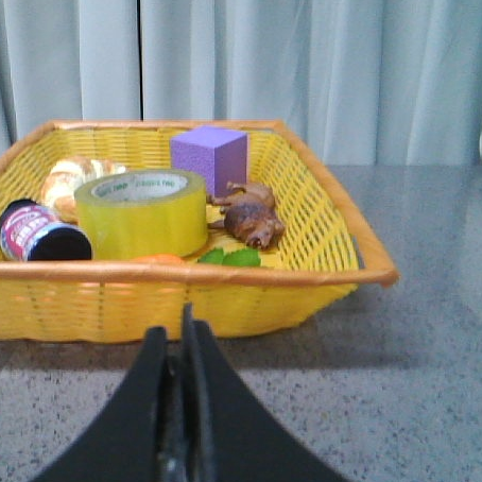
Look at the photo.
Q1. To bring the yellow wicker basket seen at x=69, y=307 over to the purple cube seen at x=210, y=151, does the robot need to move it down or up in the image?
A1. up

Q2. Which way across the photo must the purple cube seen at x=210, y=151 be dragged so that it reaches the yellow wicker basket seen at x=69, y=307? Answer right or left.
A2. left

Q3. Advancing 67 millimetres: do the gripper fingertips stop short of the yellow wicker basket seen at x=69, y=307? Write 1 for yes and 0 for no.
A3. 1

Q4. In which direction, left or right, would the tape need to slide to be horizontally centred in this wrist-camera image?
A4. right

